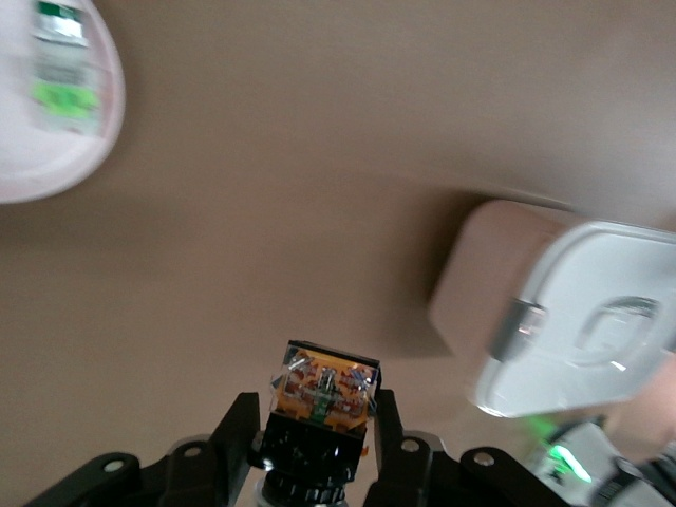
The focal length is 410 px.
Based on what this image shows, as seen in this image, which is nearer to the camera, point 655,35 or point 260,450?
point 260,450

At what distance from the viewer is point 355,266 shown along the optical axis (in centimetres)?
47.5

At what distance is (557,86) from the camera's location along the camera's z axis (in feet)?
1.505

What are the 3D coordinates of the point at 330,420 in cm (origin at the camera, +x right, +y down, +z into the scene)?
(-0.4, 5.5, 13.9)

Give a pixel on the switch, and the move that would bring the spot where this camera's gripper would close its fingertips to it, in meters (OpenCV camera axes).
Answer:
[322, 396], offset (0.004, -0.014, -0.023)

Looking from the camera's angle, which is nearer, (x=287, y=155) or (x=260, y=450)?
(x=260, y=450)

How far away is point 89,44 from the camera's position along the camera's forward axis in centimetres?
27.8

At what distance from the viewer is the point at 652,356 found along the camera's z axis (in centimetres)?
53.3

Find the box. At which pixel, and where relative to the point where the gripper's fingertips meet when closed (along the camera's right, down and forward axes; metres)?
[592, 318], offset (0.279, 0.002, 0.270)

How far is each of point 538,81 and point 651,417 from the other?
1.166 m

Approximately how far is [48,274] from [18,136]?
119 mm

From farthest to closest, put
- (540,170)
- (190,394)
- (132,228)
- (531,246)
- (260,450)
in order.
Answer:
(540,170) → (190,394) → (531,246) → (132,228) → (260,450)

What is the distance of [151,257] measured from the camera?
0.381 m

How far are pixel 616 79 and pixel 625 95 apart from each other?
0.104 ft

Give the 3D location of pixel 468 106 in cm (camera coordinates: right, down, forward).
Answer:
(13.4, -16.0, 42.9)

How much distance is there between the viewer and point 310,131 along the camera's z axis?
0.380 metres

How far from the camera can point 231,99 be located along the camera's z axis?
1.123 ft

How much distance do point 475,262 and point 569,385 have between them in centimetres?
19.6

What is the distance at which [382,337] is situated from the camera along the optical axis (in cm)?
55.0
